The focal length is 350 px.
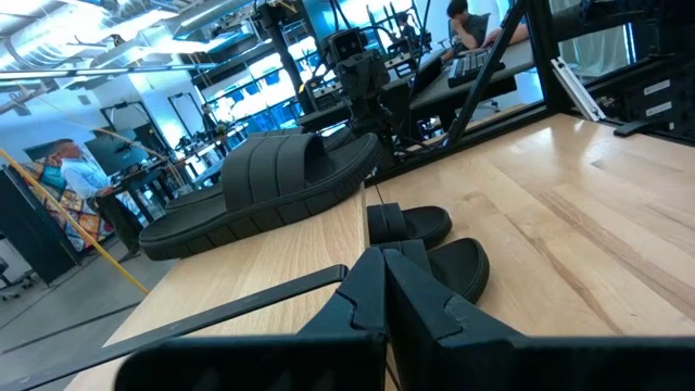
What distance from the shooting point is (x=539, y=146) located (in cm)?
60.3

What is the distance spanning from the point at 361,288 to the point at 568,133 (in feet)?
2.169

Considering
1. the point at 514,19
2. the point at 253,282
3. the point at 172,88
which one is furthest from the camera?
the point at 172,88

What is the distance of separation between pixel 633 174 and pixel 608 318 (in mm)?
242

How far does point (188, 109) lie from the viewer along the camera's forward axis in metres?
4.841

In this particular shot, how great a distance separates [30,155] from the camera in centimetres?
444.7

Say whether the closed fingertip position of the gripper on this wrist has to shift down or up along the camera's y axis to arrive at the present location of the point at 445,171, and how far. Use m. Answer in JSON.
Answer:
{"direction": "up", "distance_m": 0.074}

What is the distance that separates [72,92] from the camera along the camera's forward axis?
4537 millimetres

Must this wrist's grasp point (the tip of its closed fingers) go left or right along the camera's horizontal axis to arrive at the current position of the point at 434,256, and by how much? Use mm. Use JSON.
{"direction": "right", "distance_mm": 86}

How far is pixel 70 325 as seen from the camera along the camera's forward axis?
3.237 meters

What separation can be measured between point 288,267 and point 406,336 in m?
0.170

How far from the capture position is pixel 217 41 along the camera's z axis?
4.810 metres

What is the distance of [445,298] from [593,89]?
0.803 m

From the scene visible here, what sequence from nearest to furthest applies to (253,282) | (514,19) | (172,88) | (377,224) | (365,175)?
(253,282)
(365,175)
(377,224)
(514,19)
(172,88)

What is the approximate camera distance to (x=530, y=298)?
0.319 m

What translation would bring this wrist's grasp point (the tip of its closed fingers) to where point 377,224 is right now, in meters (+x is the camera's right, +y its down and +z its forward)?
(0.025, 0.014, 0.358)

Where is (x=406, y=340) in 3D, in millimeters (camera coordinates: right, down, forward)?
(13, 31, 78)

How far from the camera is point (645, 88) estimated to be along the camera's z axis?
2.211 feet

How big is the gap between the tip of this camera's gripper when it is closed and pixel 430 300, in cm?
4.0

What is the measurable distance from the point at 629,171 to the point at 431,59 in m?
0.956

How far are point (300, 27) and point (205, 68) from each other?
4.174 meters

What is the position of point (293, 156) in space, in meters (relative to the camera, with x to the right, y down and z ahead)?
(-0.050, -0.037, 0.308)

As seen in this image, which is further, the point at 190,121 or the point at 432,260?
the point at 190,121

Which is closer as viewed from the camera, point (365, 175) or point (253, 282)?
point (253, 282)

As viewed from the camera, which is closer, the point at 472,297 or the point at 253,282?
the point at 253,282

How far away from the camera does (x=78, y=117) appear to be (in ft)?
15.109

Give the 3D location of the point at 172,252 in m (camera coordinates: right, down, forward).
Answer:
(-0.176, 0.052, 0.345)
